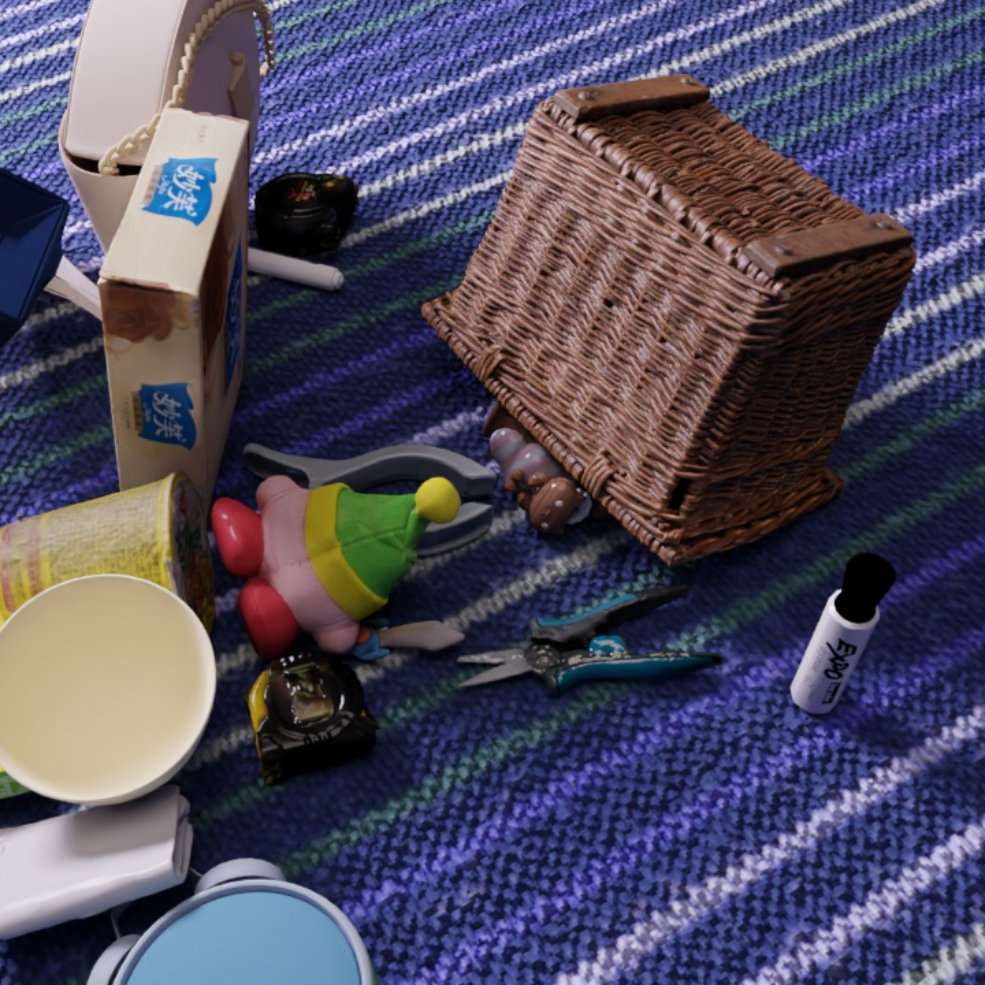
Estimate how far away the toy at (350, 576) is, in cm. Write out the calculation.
Opposite edges: (210, 514), (458, 513)
Actual size across the view: about 13.9 cm
Size in the image = sqrt((458 - 210)^2 + (514 - 513)^2) = 248 px
Focal length: about 1260 px
Depth = focal length * actual size / size in the image = 1260 * 13.9 / 248 = 70.6 cm
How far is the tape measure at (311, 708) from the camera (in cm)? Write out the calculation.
Opposite edges: (252, 729), (364, 694)
Actual size across the view: about 6.4 cm
Size in the image = sqrt((364 - 252)^2 + (729 - 694)^2) = 117 px
Depth = focal length * actual size / size in the image = 1260 * 6.4 / 117 = 68.9 cm
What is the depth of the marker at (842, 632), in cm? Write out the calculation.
Opposite edges: (881, 556), (802, 710)
Actual size across the view: about 8.9 cm
Size in the image = sqrt((881 - 802)^2 + (710 - 556)^2) = 173 px
Depth = focal length * actual size / size in the image = 1260 * 8.9 / 173 = 64.8 cm
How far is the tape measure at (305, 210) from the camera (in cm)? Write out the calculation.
Opposite edges: (253, 215), (354, 215)
Actual size across the view: about 7.6 cm
Size in the image = 354 - 253 = 101 px
Depth = focal length * actual size / size in the image = 1260 * 7.6 / 101 = 94.8 cm
